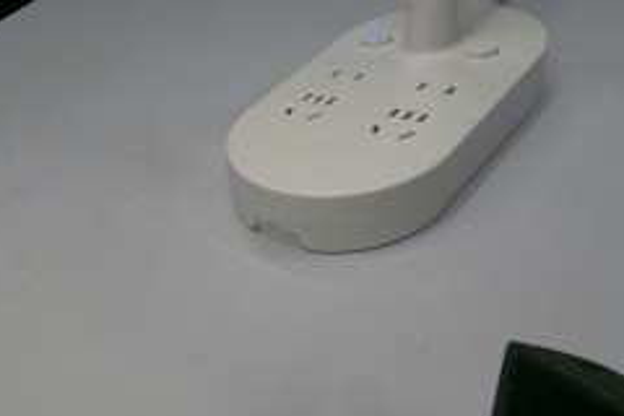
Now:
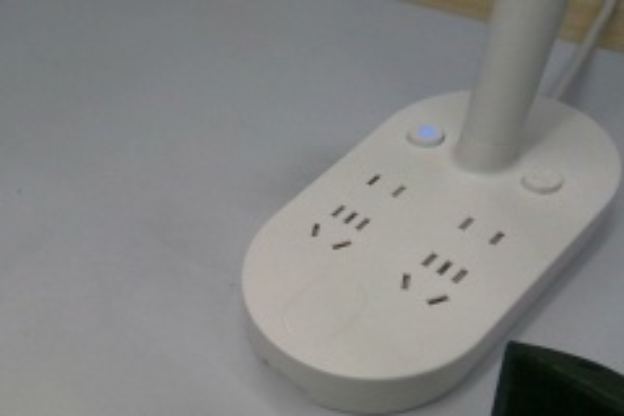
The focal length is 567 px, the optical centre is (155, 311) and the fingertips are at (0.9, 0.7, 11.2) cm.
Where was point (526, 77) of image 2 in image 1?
out of view
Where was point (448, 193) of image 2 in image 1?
[402, 71]
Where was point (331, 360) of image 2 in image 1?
[318, 187]
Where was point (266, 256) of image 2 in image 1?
[247, 132]
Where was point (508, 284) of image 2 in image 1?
[466, 116]
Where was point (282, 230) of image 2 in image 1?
[259, 115]
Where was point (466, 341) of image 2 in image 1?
[439, 155]
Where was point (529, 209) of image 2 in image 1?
[474, 69]
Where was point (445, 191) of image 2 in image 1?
[399, 69]
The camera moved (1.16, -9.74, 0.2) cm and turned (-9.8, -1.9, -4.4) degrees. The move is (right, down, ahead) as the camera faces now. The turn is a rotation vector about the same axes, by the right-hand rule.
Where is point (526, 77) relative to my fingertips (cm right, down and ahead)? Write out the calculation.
Match in image 1: out of view, so can't triangulate
Depth by eye ≈ 20.3 cm
Right of the camera ≈ 13.5 cm
Down from the camera ≈ -8.5 cm
From the fingertips = (right, down, depth) − fingertips = (13.5, -8.5, 20.3) − (0.9, 0.7, 11.2) = (12.6, -9.2, 9.1) cm
Between the fingers? no
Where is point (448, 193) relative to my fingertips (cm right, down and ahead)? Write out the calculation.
Match in image 1: (402, 71)
Lens distortion: small
Without the rotation = (402, 71) rotated by (9.8, 1.9, 4.4) degrees = (473, -35)
Parallax in y = -35 − 193 = -228 px
Pixels from centre = -35 − 311 = -346 px
Depth = (focal length × move down − pixels from centre × move ahead) / parallax = (567 × (-9.74) − (-346) × 0.2) / (-228) = (-5522.58 − (-69.2)) / (-228) = -5453.38 / (-228) = 23.9 cm
Right of the camera ≈ 12.5 cm
Down from the camera ≈ -5.0 cm
From the fingertips = (right, down, depth) − fingertips = (12.5, -5.0, 23.9) − (0.9, 0.7, 11.2) = (11.6, -5.7, 12.7) cm
Between the fingers? no
